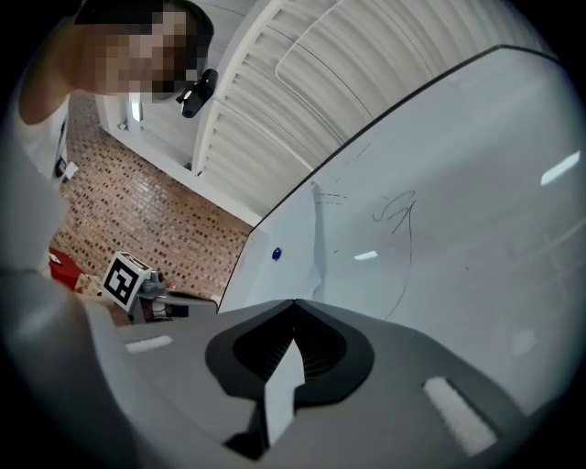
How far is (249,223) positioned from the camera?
6.839 ft

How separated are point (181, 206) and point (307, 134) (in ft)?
5.828

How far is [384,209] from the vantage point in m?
0.136

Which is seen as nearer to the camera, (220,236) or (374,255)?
(374,255)

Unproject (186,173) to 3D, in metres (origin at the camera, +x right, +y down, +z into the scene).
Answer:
(-1.637, -0.890, 1.681)

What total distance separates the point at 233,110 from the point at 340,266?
5.637 feet

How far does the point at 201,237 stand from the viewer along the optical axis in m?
1.602

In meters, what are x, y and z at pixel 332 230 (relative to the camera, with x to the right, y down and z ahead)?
(0.054, -0.003, 0.193)

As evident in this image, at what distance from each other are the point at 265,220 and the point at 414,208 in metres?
0.541

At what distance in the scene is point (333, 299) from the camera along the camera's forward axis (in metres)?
0.135

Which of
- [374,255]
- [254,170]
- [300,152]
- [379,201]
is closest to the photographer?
[374,255]

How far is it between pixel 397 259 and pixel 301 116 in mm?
1423

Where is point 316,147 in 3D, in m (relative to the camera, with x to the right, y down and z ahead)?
(0.212, -0.847, 1.235)

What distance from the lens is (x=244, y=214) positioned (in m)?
2.078

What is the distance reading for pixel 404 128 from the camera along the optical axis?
0.495ft

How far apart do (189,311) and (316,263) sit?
21.3cm

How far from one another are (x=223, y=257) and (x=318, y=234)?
1810 mm

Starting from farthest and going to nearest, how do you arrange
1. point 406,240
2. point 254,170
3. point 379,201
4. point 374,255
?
point 254,170, point 379,201, point 374,255, point 406,240

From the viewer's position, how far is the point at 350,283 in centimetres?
12.9

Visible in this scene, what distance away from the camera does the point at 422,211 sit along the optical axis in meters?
0.097

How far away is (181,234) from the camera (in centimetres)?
145.6

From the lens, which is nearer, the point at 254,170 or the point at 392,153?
the point at 392,153

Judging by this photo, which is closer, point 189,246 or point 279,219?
point 279,219
